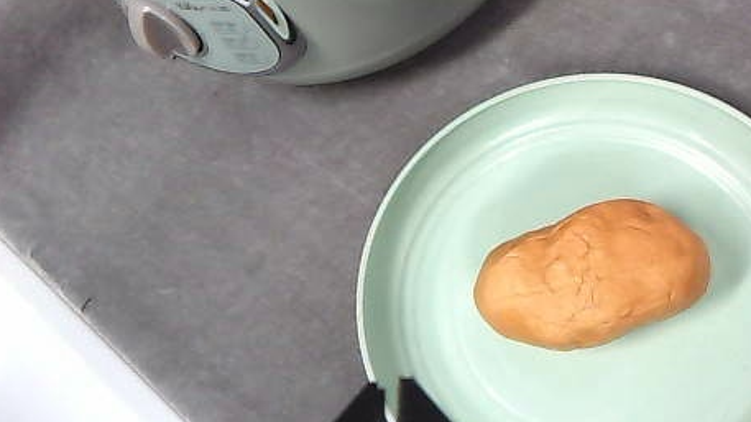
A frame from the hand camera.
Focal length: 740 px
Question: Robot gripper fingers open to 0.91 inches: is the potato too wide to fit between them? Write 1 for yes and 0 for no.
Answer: 1

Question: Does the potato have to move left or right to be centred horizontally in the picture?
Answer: Left.

